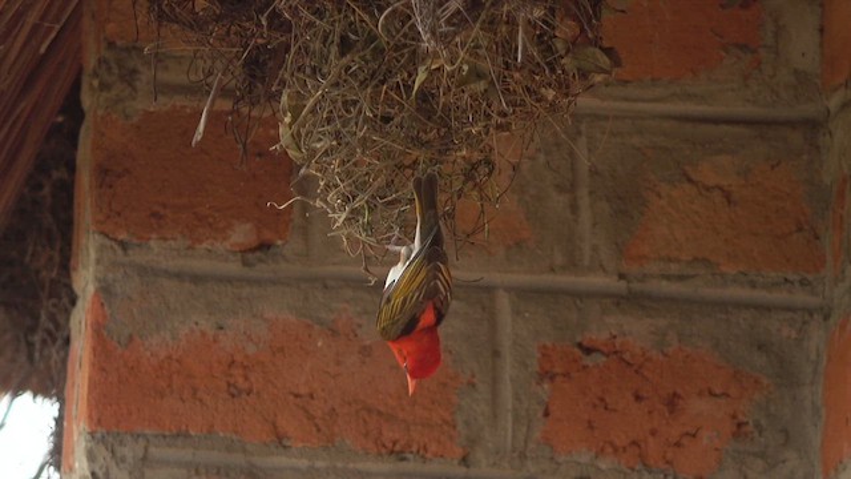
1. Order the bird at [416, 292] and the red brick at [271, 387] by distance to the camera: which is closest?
The bird
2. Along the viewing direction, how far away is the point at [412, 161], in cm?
139.7 cm
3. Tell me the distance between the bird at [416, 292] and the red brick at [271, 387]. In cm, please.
29.0 cm
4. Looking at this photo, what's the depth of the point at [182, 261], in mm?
1614 mm
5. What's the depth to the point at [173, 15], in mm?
1475 mm
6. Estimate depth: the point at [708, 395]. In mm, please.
1622 mm
